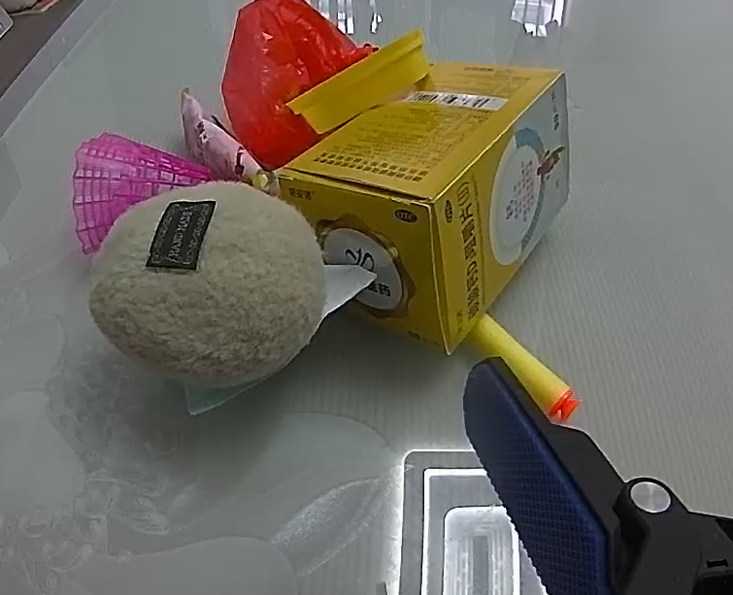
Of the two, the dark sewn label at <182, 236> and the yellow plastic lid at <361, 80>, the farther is the yellow plastic lid.
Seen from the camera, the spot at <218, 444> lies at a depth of 20.5 cm.
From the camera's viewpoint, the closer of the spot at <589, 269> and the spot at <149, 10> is the spot at <589, 269>.
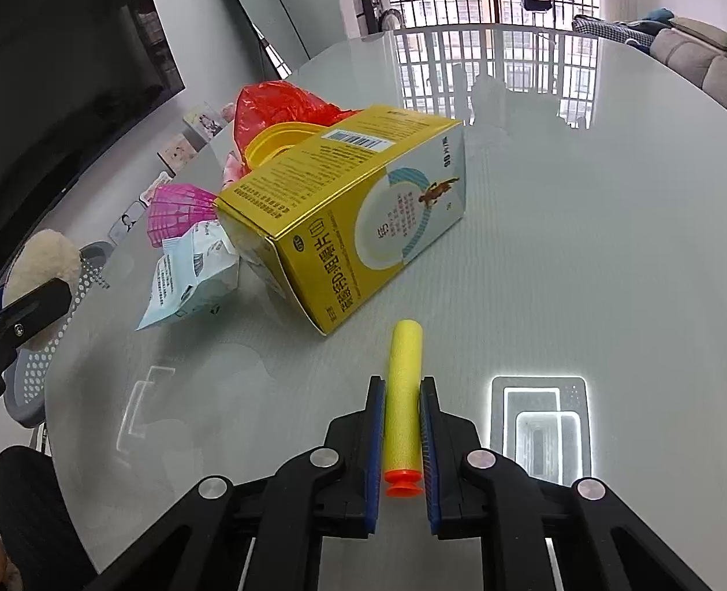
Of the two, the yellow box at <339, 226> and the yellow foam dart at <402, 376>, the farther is the yellow box.
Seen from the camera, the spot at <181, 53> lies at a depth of 118.0 cm.
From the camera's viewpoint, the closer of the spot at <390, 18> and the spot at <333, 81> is the spot at <333, 81>.
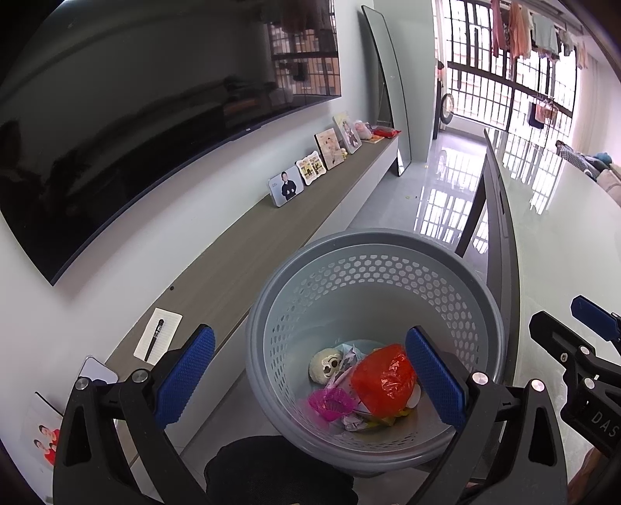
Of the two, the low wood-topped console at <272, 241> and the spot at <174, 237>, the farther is the low wood-topped console at <272, 241>.
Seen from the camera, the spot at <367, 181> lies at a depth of 118.7 cm.
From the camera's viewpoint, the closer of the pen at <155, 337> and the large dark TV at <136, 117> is the large dark TV.
